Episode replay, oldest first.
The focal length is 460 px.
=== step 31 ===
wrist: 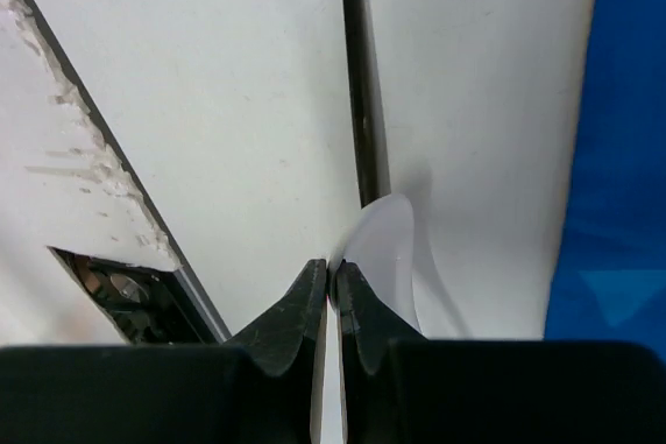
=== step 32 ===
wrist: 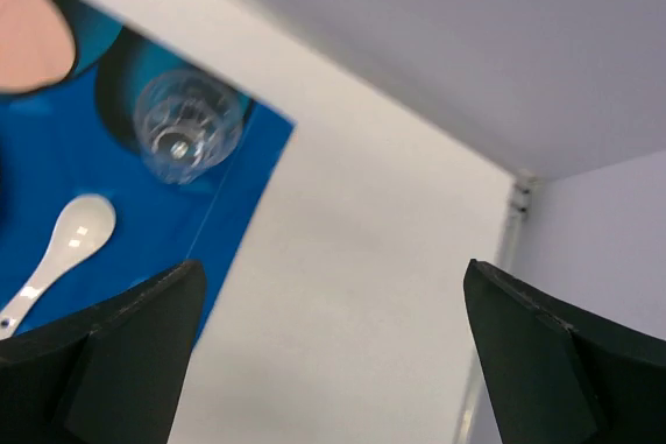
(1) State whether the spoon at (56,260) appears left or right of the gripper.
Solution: Left, as far as I can tell.
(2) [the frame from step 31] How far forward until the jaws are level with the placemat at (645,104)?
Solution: About 1.5 centimeters.
